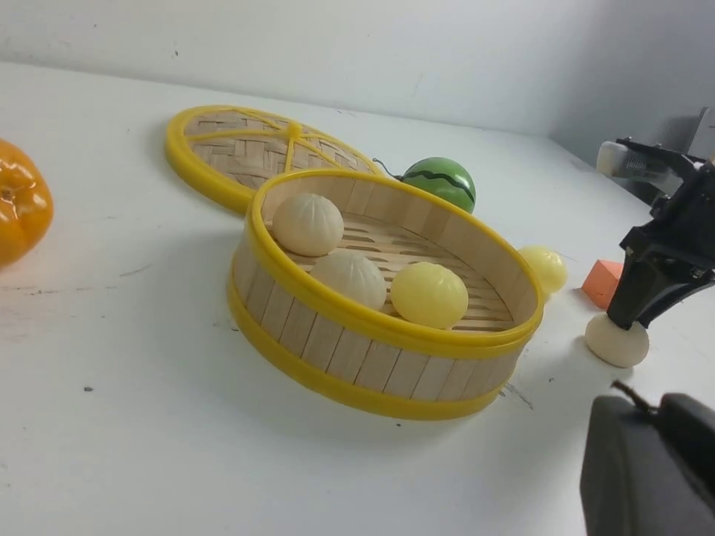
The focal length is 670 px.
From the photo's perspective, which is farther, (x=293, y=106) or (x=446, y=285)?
(x=293, y=106)

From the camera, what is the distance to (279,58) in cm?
84.2

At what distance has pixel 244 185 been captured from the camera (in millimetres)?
584

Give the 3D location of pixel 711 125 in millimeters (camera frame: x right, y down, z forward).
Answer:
(727, -293, 1365)

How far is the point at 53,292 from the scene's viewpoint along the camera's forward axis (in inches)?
16.31

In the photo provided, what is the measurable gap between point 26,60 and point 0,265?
0.39 meters

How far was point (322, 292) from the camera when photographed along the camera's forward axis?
39.1 cm

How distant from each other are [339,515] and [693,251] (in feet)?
1.08

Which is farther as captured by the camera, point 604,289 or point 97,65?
point 97,65

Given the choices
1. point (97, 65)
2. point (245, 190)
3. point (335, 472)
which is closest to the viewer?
point (335, 472)

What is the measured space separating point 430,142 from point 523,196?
155mm

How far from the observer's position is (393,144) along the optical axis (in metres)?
0.88

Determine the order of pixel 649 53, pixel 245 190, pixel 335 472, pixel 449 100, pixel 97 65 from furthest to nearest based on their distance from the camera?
pixel 649 53
pixel 449 100
pixel 97 65
pixel 245 190
pixel 335 472

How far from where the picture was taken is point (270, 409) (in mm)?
389

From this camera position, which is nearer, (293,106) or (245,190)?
(245,190)

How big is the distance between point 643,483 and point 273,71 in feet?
2.69

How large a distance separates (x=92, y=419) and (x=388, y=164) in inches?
20.93

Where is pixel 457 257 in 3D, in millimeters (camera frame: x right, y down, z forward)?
(85, -9, 567)

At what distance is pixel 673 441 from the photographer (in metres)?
0.10

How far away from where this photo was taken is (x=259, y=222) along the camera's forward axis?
43.8 cm

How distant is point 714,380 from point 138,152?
56.4 cm

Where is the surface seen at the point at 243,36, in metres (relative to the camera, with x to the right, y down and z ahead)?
(-0.133, -0.272, 0.800)

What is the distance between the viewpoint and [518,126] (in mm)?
1144
